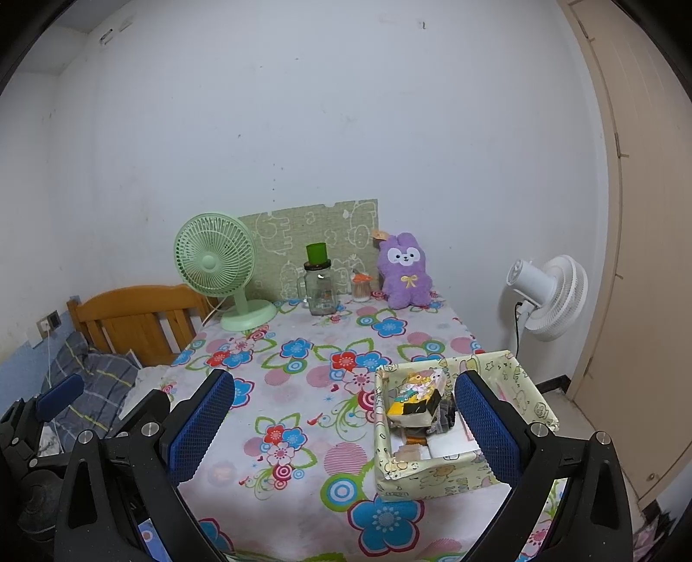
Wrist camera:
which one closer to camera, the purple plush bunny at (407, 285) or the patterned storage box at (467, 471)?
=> the patterned storage box
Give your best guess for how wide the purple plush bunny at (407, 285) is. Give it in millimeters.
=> 116 mm
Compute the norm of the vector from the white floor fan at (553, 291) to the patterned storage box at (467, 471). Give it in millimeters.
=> 699 mm
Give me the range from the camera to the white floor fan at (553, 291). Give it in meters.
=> 0.625 m
